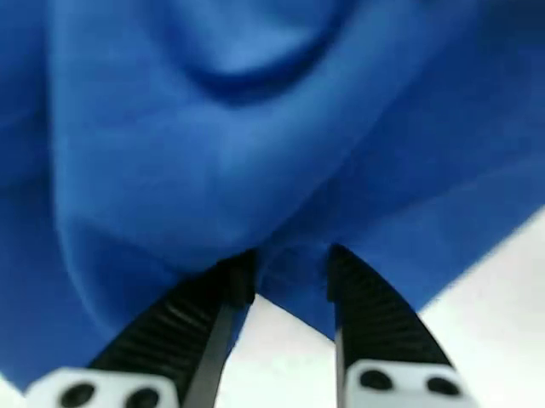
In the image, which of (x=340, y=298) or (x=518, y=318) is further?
(x=518, y=318)

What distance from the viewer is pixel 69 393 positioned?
72 mm

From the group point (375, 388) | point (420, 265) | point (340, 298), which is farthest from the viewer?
point (420, 265)

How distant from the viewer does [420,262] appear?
0.14 m

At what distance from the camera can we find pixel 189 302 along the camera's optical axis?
0.336 ft

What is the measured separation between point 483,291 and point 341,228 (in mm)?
64

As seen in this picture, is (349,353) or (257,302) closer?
(349,353)

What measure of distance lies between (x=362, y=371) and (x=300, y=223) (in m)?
0.06

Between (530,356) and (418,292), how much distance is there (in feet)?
0.23

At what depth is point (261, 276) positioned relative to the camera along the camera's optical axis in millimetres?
136

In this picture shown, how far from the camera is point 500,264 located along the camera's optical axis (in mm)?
142

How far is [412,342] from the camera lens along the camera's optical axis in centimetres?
8.6

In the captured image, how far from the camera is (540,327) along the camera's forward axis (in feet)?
0.51

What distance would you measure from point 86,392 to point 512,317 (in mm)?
154

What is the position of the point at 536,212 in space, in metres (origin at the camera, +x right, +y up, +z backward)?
(0.089, -0.003, -0.130)

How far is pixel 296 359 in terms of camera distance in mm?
159

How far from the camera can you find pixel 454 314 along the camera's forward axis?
5.96 inches

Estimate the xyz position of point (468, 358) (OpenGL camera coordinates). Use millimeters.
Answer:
(83, -65, -163)

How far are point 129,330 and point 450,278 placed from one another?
11.0 cm

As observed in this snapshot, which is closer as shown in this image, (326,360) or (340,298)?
(340,298)

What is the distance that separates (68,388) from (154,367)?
0.63 inches

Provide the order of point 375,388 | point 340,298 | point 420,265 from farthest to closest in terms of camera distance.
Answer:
point 420,265 > point 340,298 > point 375,388

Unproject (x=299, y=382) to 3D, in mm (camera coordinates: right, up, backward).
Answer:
(12, -76, -165)
